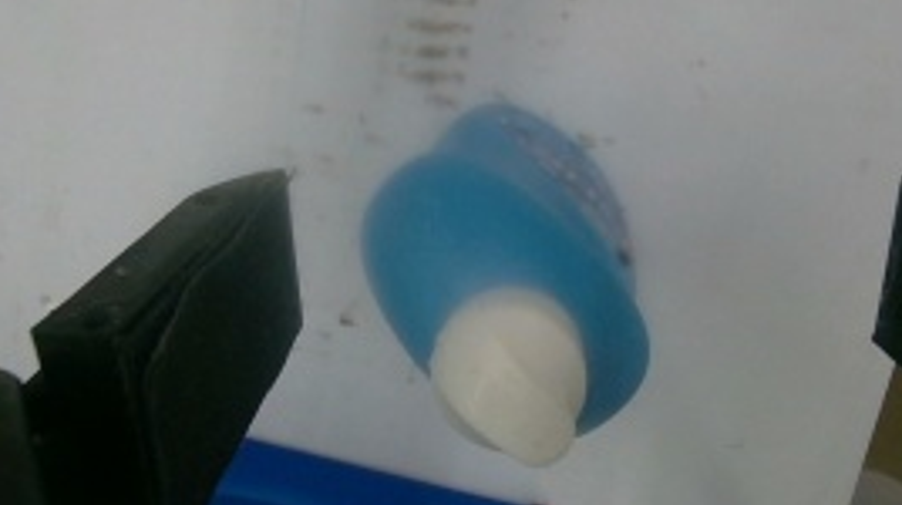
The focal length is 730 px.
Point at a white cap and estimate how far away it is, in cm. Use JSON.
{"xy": [506, 361], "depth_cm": 14.6}
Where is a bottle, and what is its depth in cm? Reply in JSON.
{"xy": [493, 233], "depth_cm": 17.6}
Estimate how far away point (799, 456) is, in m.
0.349
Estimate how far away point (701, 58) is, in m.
0.323
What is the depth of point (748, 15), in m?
0.318
